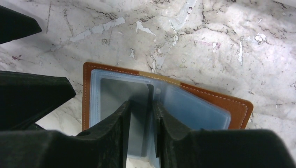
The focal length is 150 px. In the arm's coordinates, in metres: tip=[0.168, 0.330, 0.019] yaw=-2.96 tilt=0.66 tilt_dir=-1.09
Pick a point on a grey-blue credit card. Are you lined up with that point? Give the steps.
Grey-blue credit card: pixel (115, 94)
Going straight down, the gripper lands at: (141, 103)
Gap right in the image ≈ -0.027 m
Gap up in the image ≈ 0.008 m
Image right, in the arm's axes = (cos(yaw), sin(yaw)) = (cos(-2.96), sin(-2.96)) = (-0.984, -0.181)
Image up, in the arm's axes = (-sin(yaw), cos(yaw)) = (0.181, -0.984)
Move = gap right * image right + gap up * image up = -0.027 * (-0.984, -0.181) + 0.008 * (0.181, -0.984) = (0.028, -0.003) m
Target = tip + move = (0.168, 0.330) + (0.028, -0.003) = (0.196, 0.327) m
Length of the move = sqrt(0.028^2 + (-0.003)^2) = 0.028 m
Lined up (within 0.02 m)? 0.028 >= 0.02, so no
